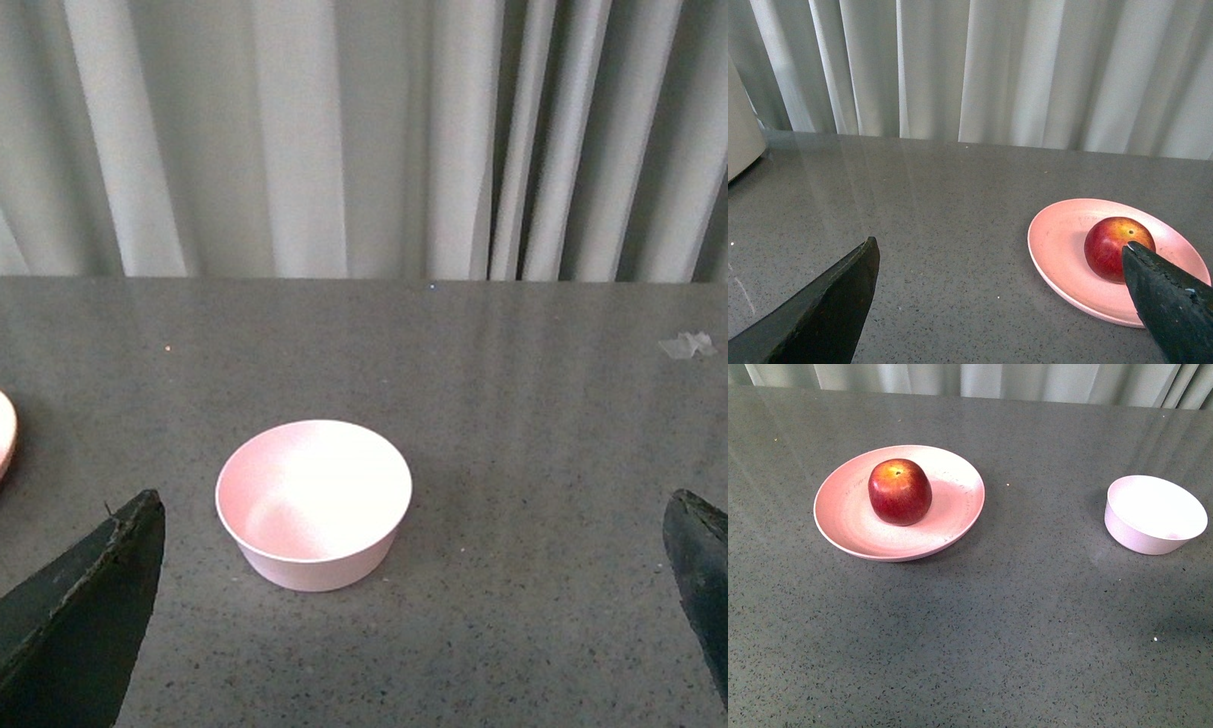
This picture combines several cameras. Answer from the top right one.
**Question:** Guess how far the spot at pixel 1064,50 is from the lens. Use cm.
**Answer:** about 60.1 cm

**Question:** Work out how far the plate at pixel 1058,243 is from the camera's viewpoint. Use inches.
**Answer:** about 17.5 in

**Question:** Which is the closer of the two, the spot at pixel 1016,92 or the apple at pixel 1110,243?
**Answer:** the apple at pixel 1110,243

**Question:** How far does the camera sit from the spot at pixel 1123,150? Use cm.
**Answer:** about 71.1 cm

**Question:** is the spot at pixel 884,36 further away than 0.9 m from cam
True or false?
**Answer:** false

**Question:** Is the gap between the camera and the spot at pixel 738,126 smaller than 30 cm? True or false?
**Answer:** false

